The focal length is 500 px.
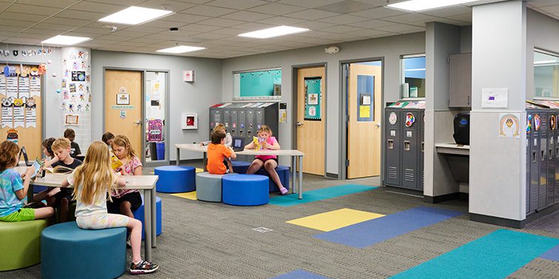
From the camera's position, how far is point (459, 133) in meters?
7.56

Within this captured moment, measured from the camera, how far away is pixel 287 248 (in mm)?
4974

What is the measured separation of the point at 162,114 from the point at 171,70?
110 cm

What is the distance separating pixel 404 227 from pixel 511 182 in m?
1.40

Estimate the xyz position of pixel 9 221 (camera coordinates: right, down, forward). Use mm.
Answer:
(-2297, 701, 4095)

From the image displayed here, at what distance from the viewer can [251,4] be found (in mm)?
6376

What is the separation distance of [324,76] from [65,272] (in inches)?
290

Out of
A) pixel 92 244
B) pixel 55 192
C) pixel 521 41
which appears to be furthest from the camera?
pixel 521 41

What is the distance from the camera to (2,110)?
9.62 metres

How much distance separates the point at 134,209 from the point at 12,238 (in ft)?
3.65

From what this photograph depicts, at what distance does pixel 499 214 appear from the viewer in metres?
6.33

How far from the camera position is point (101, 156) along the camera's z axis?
3.94 meters

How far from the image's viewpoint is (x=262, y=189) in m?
7.15

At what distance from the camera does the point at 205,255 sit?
467 centimetres

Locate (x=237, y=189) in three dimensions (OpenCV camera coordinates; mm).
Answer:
(-602, 698, 7045)

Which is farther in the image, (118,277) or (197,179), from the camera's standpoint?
(197,179)

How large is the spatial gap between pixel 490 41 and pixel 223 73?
7.66 meters

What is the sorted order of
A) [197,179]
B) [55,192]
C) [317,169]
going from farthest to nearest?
[317,169], [197,179], [55,192]

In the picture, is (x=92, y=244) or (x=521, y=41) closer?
(x=92, y=244)

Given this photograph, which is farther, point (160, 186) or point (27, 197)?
point (160, 186)

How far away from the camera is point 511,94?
622 centimetres

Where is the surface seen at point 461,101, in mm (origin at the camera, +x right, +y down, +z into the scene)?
(2679, -563, 7755)

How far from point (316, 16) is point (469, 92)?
8.22ft
